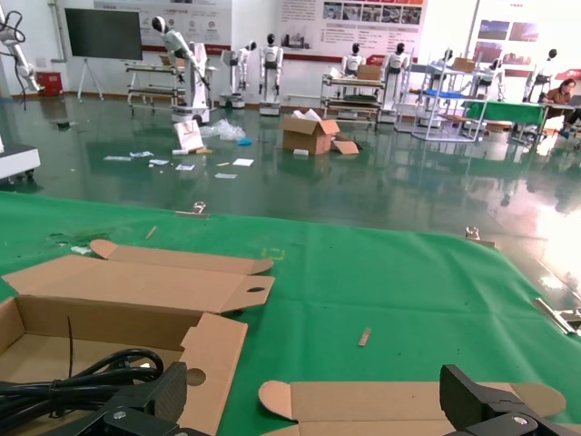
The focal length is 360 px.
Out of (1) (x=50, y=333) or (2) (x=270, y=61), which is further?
(2) (x=270, y=61)

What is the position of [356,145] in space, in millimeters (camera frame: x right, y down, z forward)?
(827, -965, 4609)

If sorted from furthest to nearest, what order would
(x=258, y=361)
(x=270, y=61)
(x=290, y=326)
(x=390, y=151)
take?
(x=270, y=61)
(x=390, y=151)
(x=290, y=326)
(x=258, y=361)

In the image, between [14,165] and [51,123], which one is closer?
[14,165]

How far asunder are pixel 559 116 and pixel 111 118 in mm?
6573

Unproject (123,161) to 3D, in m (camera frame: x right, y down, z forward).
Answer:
(-1.702, -0.597, 3.575)

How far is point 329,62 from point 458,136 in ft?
8.147

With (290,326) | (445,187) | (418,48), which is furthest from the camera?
(418,48)

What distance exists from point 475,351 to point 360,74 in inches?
234.93

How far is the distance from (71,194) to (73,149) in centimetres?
129.6

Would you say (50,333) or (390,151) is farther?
(390,151)

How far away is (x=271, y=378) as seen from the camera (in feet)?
1.242

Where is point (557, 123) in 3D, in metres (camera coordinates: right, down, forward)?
(3.984, -1.460, 5.277)

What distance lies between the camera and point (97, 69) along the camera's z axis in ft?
19.943

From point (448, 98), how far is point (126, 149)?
4.502 metres

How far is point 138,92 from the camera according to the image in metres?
6.018

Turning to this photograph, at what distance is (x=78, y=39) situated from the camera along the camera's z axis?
5876 mm

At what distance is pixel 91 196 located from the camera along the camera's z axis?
2.754 m

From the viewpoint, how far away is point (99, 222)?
0.698 metres

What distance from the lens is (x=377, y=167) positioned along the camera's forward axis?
395.1cm

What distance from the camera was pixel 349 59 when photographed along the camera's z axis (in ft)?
19.057

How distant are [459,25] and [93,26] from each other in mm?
5880

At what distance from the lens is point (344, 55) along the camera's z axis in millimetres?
6006
